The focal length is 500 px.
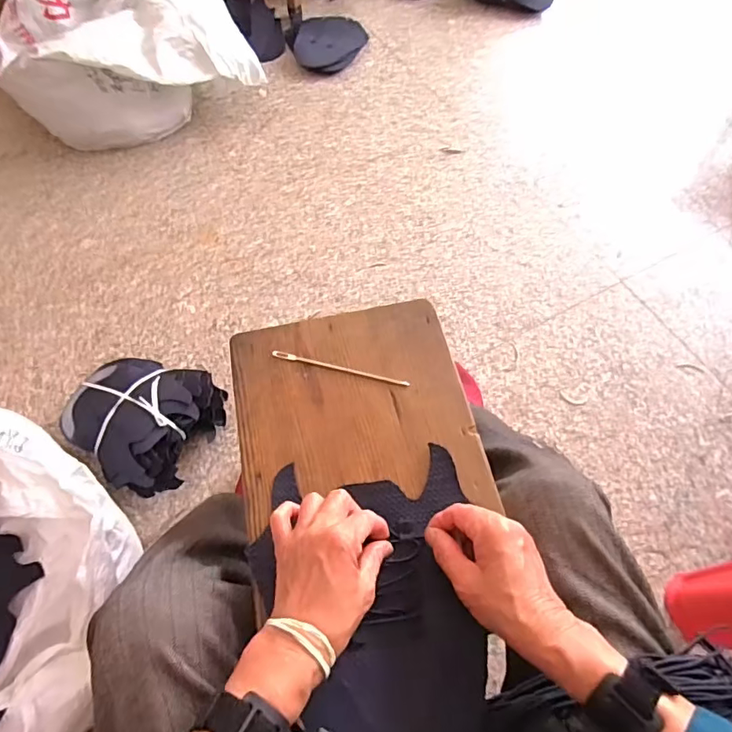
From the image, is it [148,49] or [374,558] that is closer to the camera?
[374,558]

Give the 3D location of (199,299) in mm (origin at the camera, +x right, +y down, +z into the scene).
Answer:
(-357, -143, 1066)

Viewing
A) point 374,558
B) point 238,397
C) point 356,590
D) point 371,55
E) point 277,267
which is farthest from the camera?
point 371,55

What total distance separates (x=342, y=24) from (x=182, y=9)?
503mm

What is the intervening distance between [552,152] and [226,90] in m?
0.90

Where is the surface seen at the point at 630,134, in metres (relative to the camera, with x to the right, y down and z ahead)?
(0.712, -0.623, 1.328)

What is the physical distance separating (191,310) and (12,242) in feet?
1.52

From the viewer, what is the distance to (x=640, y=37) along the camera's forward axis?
1.58m

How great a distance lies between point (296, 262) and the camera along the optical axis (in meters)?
1.11

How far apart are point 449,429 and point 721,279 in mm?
924

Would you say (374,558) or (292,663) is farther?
(374,558)

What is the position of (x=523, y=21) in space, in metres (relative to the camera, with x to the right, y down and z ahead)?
(0.498, -1.092, 1.565)

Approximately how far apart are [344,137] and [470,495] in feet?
3.64

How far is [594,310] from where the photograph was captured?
103.7 centimetres

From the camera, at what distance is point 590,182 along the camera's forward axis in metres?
1.21

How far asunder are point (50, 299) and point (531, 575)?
1089mm

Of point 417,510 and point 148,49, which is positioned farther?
point 148,49

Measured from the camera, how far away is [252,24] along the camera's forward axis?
145.9cm

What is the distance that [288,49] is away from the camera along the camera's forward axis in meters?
1.44

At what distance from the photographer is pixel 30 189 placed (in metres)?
1.21

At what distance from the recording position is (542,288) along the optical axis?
3.484ft

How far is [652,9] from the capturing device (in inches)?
64.11

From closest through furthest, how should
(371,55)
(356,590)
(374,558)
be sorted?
(356,590) < (374,558) < (371,55)
